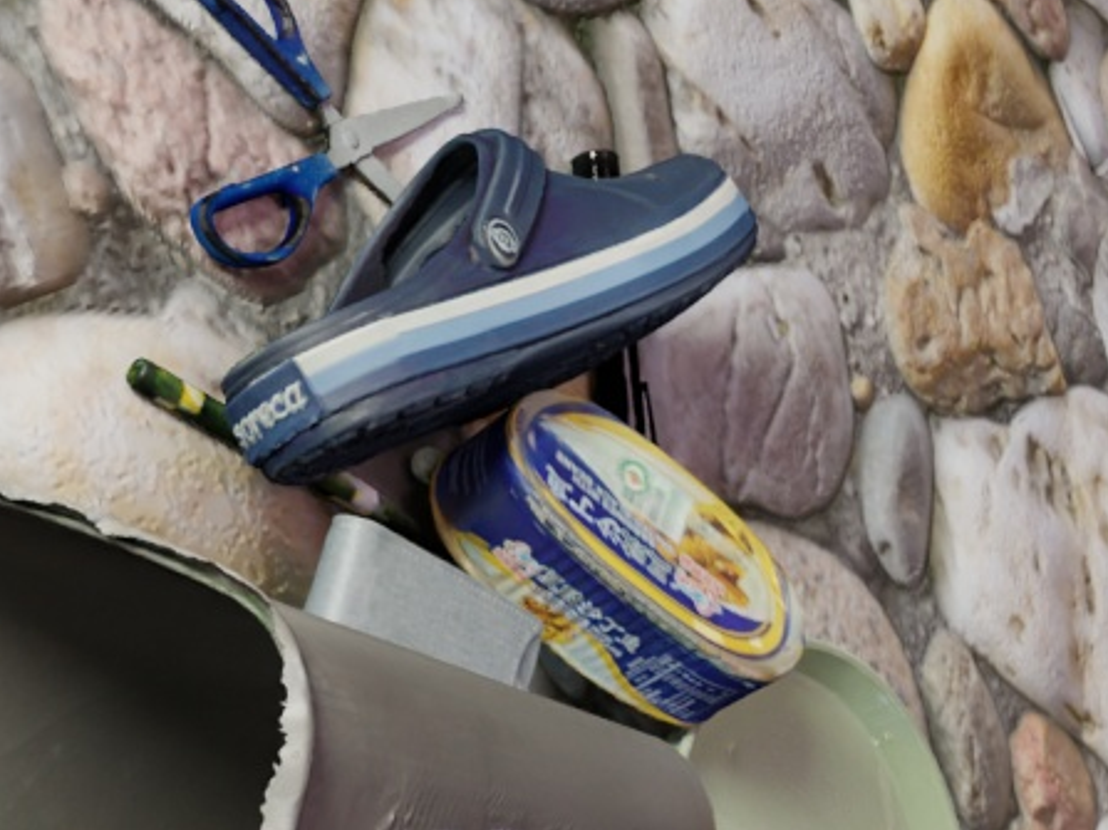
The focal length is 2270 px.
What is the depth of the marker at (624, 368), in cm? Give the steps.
Edges: (589, 150), (622, 421)
Physical size across the view ~ 11.2 cm
Apparent size = sqrt((622 - 589)**2 + (421 - 150)**2) = 273 px
Depth = focal length * physical size / apparent size = 2270 * 11.2 / 273 = 93.1 cm
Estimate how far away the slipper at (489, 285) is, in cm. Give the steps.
Edges: (224, 411), (737, 184)
Physical size across the view ~ 20.1 cm
Apparent size = sqrt((737 - 224)**2 + (411 - 184)**2) = 561 px
Depth = focal length * physical size / apparent size = 2270 * 20.1 / 561 = 81.3 cm
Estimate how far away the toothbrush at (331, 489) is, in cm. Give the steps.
Edges: (127, 367), (443, 550)
Physical size across the view ~ 13.1 cm
Apparent size = sqrt((443 - 127)**2 + (550 - 367)**2) = 365 px
Depth = focal length * physical size / apparent size = 2270 * 13.1 / 365 = 81.5 cm
